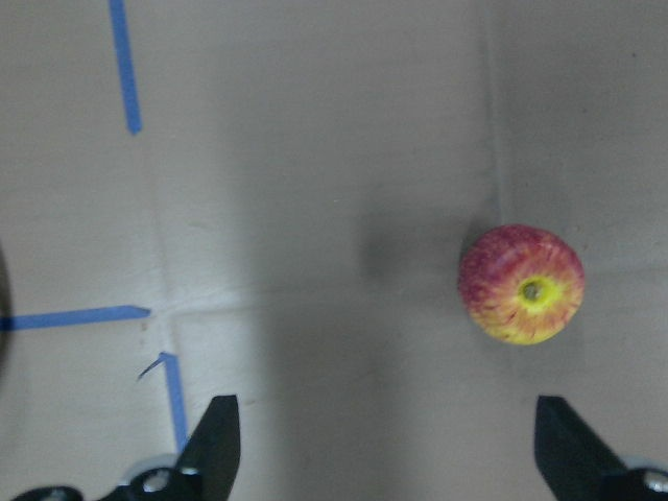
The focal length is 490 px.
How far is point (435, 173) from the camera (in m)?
0.324
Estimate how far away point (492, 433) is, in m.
0.354
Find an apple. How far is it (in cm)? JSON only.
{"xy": [520, 284], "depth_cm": 27.4}
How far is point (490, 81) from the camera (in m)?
0.316
